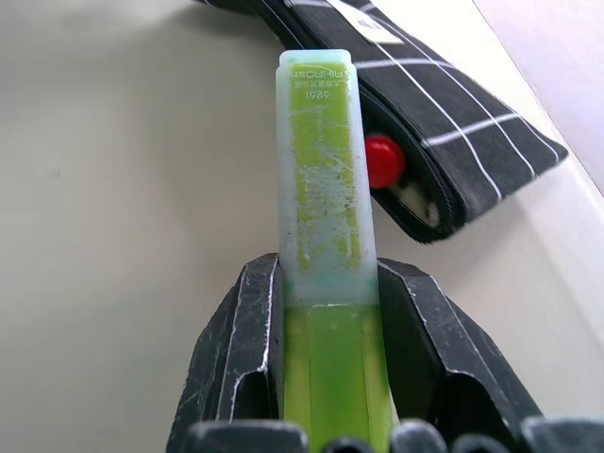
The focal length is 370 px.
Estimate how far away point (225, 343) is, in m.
0.062
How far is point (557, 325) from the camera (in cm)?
16.7
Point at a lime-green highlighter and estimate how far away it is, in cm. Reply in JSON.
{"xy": [336, 377], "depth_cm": 8.1}
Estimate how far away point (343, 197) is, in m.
0.096
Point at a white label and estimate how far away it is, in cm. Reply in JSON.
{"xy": [363, 24], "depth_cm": 17.3}
